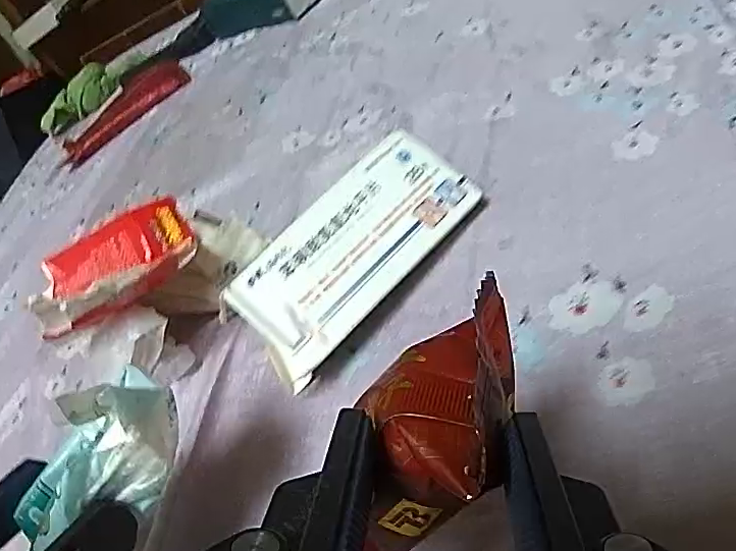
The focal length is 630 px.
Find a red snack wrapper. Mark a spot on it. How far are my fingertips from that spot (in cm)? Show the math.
Where the fingertips would meet: pixel (436, 438), depth ≈ 12.9 cm
Red snack wrapper: pixel (440, 406), depth ≈ 11.1 cm
Forward = object depth - fingertip depth = 11.1 - 12.9 = -1.8 cm
Right of the fingertips ≈ 0.1 cm
Down from the fingertips ≈ -1.1 cm
Total distance = √(forward² + right² + down²) = √((-1.8)² + 0.1² + (-1.1)²) = 2.1 cm
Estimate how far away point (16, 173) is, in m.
1.26
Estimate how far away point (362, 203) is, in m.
0.26
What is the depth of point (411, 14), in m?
0.48
